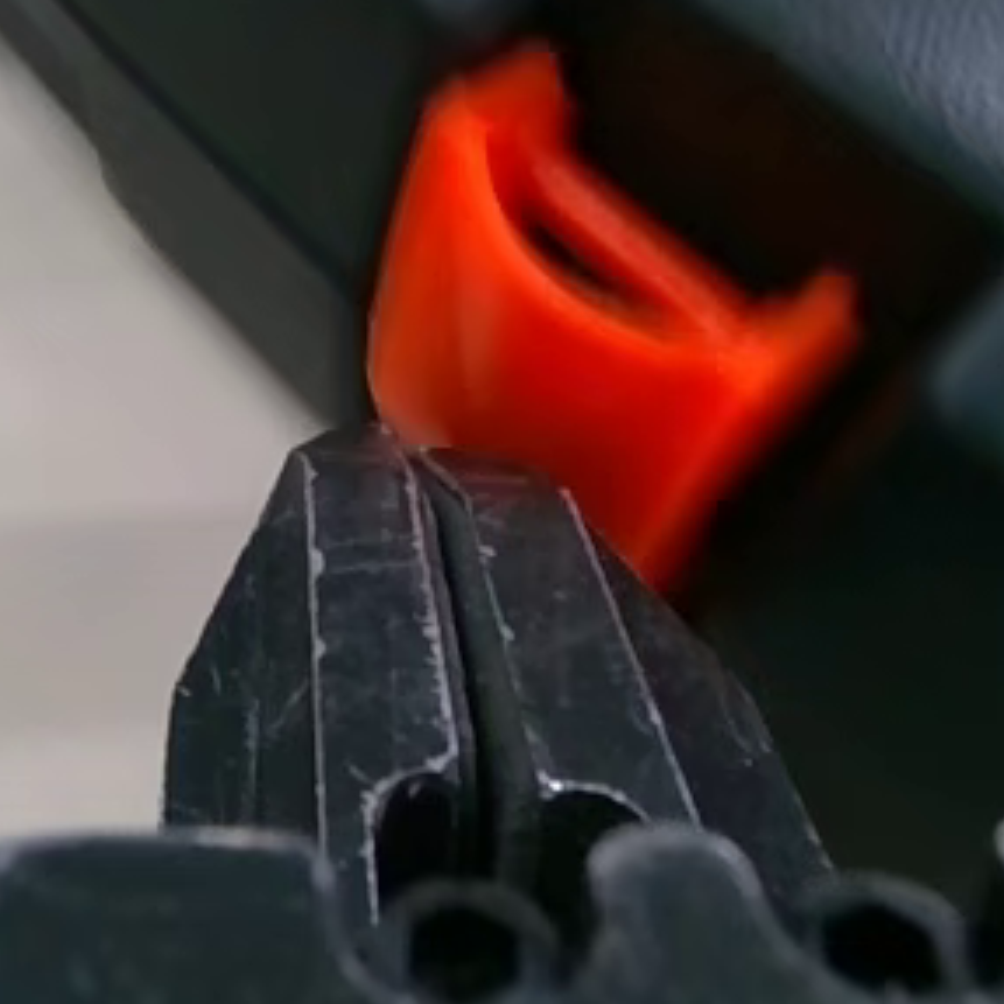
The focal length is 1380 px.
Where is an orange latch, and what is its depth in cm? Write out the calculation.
Location: (589, 323)
Edges: (402, 186), (764, 462)
Apparent size = √((764 - 402)² + (462 - 186)²) = 455 px
Physical size ≈ 3.0 cm
Distance = focal length × physical size / apparent size = 1380 × 3.0 / 455 = 9.1 cm
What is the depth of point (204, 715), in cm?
6.7
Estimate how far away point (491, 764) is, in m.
0.064
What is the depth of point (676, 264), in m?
0.087
